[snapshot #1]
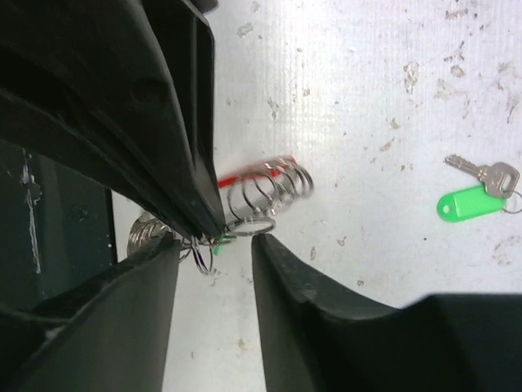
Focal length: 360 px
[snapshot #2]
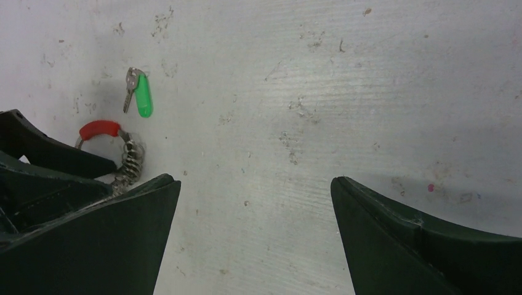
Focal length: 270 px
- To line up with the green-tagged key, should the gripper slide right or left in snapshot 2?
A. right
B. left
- B
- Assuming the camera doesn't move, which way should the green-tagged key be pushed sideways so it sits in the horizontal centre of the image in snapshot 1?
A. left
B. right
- A
